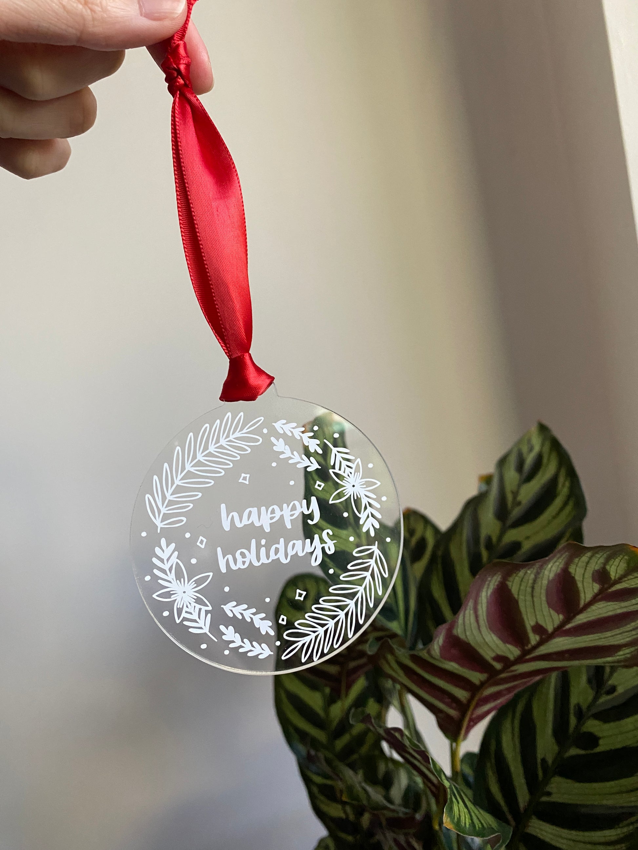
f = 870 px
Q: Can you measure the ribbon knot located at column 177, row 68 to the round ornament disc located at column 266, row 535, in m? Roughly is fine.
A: 0.13 metres
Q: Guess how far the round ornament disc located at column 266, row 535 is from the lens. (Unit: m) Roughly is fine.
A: 0.24 metres
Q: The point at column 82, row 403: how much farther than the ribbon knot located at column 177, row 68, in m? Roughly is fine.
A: 0.13 metres
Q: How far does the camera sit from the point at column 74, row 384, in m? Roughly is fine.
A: 0.36 metres
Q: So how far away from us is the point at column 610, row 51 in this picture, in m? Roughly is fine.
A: 0.32 metres
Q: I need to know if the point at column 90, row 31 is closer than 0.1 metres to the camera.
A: Nope
